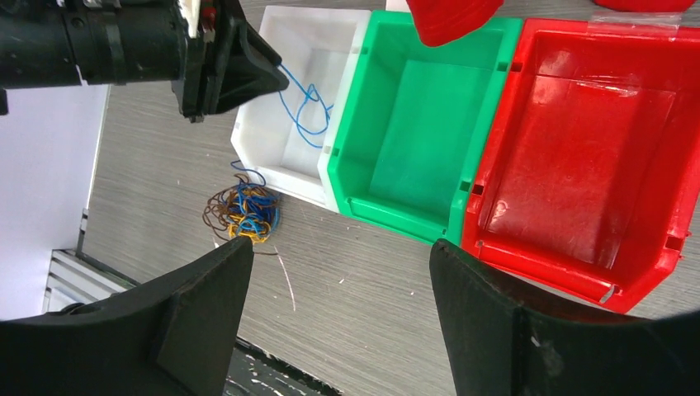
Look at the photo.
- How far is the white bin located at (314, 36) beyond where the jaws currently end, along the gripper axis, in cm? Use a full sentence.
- The gripper's remaining advance to be level with the white bin located at (314, 36) is 29.1 centimetres.
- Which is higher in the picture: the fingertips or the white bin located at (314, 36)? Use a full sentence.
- The white bin located at (314, 36) is higher in the picture.
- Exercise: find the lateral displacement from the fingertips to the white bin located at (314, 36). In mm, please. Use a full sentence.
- With respect to the gripper tips, the lateral displacement of the white bin located at (314, 36) is 28 millimetres to the left.
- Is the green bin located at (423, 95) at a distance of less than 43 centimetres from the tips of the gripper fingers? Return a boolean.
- True
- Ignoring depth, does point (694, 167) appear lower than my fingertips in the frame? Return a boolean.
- False.
